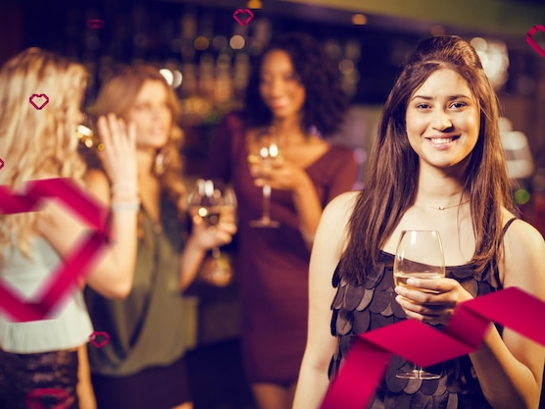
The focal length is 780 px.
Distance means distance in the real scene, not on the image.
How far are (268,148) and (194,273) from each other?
1.58 ft

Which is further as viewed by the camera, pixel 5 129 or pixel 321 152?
pixel 321 152

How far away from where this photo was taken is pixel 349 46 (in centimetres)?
651

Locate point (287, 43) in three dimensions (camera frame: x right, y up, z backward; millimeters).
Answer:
(48, 508, -2476)

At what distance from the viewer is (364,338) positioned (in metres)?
1.21

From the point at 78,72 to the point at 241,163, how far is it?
64 centimetres

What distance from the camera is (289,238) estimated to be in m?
2.47

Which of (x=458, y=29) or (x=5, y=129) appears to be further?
(x=458, y=29)

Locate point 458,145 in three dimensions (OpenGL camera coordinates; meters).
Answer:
(0.38, 0.12, -1.59)

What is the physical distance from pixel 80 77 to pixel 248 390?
8.11 feet

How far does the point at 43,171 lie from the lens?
208 cm

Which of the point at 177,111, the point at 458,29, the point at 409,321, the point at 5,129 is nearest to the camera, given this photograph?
the point at 409,321

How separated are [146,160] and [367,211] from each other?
3.07 ft

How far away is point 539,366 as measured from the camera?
1.58 m

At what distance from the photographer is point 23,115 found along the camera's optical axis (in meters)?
2.09

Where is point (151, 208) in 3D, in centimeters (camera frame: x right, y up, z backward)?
(-38, -1, -245)

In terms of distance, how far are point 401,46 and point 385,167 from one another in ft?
17.2

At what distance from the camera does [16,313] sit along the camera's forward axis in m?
1.37

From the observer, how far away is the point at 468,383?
1586 millimetres

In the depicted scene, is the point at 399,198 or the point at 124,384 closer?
the point at 399,198

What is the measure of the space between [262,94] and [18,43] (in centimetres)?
248

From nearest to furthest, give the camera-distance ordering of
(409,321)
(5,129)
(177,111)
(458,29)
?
(409,321), (5,129), (177,111), (458,29)

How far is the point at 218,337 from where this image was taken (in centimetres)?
418
